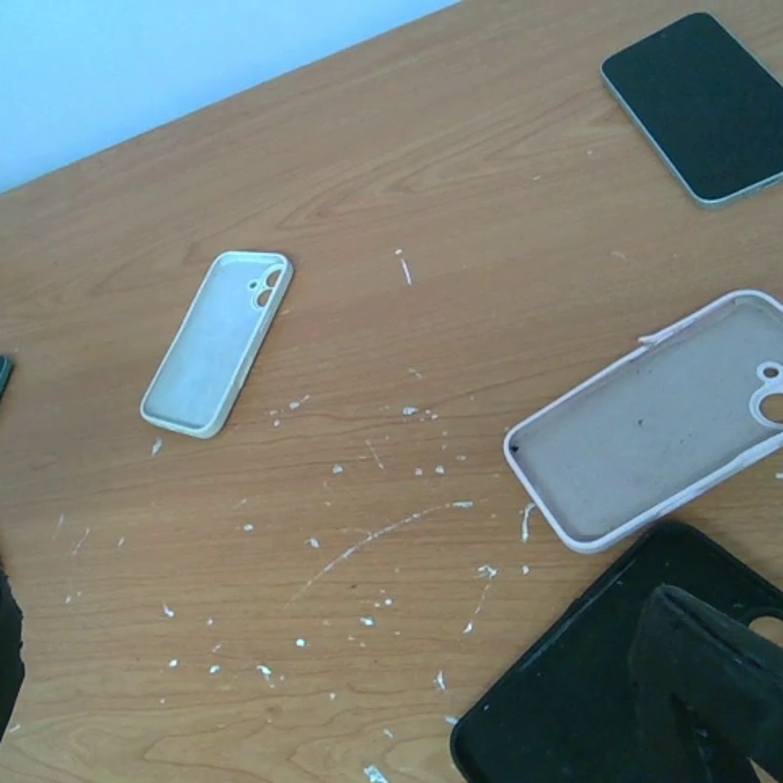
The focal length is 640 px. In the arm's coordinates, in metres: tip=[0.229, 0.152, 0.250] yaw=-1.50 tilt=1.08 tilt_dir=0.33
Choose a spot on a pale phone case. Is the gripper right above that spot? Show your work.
Pale phone case: pixel (733, 382)
Going straight down, the gripper lands at: (567, 710)
Error right in the picture ≈ 0.103 m
Error up in the picture ≈ 0.141 m
Picture right, in the arm's axes = (cos(yaw), sin(yaw)) = (cos(-1.50), sin(-1.50)) = (0.071, -0.997)
Picture up, in the arm's axes = (-sin(yaw), cos(yaw)) = (0.997, 0.071)
Move = error right × picture right + error up × picture up = 0.103 × (0.071, -0.997) + 0.141 × (0.997, 0.071) = (0.148, -0.093) m
Target = tip + move = (0.229, 0.152) + (0.148, -0.093) = (0.377, 0.059) m
Length of the move = √(0.148² + (-0.093)²) = 0.175 m
Lined up (within 0.02 m)? 0.175 ≥ 0.02, so no
